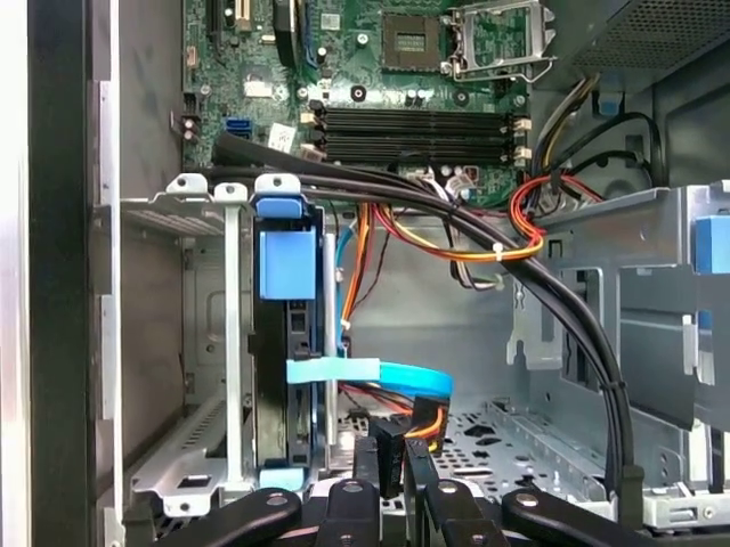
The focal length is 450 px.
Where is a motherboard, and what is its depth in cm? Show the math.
Position in the image: (346, 82)
Edge pixels: (185, 66), (524, 111)
Size in the image = sqrt((524 - 185)^2 + (111 - 66)^2) = 342 px
True size: about 24.2 cm
Distance from the camera = focal length * true size / size in the image = 450 * 24.2 / 342 = 31.8 cm
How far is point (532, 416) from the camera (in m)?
0.321
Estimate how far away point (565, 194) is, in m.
0.331
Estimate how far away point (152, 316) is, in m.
0.257
